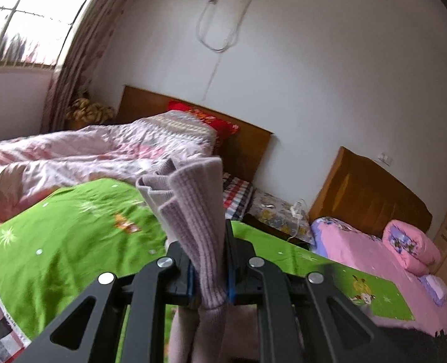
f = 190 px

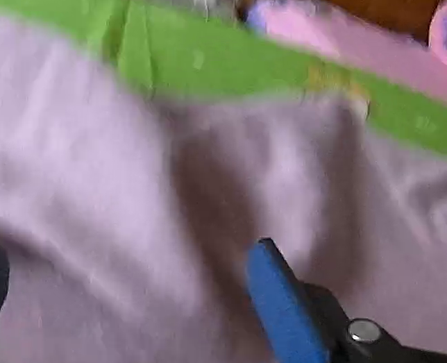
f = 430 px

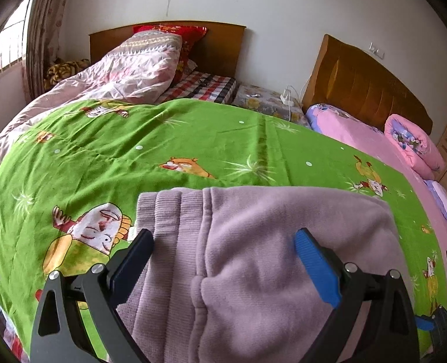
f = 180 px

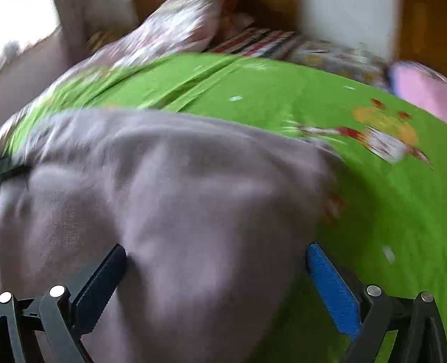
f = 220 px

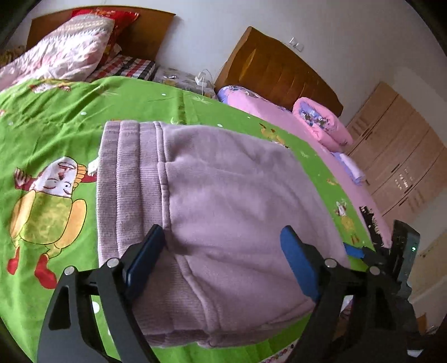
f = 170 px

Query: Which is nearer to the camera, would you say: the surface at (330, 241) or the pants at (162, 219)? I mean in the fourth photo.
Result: The pants at (162, 219), by the look of it.
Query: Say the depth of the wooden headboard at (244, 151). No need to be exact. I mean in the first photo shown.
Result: 1.5 metres, roughly.
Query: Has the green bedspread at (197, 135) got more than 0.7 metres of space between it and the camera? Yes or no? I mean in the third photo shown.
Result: no
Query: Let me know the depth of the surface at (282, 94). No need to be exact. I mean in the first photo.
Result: I'd estimate 1.4 metres.
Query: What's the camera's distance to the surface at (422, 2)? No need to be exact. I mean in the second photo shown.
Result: It's roughly 1.5 metres from the lens.
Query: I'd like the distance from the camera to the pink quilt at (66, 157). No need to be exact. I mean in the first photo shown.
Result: It's 0.7 metres away.
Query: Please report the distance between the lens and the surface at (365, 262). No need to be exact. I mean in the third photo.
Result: The camera is 0.1 metres from the surface at (365, 262).
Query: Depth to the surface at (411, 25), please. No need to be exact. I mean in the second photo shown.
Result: The camera is 1.6 metres from the surface at (411, 25).
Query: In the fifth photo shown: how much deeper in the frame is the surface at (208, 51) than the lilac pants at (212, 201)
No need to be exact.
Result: Close to 1.0 metres.
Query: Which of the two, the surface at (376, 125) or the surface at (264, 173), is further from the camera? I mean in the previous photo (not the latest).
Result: The surface at (376, 125) lies farther out.
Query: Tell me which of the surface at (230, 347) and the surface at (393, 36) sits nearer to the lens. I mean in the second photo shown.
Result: That would be the surface at (230, 347).
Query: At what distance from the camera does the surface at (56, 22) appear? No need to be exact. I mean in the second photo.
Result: The camera is 0.4 metres from the surface at (56, 22).
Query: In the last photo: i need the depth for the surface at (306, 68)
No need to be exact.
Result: Close to 1.3 metres.
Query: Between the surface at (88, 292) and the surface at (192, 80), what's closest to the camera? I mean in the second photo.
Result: I'd say the surface at (88, 292).
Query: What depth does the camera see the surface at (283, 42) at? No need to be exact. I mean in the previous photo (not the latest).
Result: The surface at (283, 42) sits about 0.9 metres away.
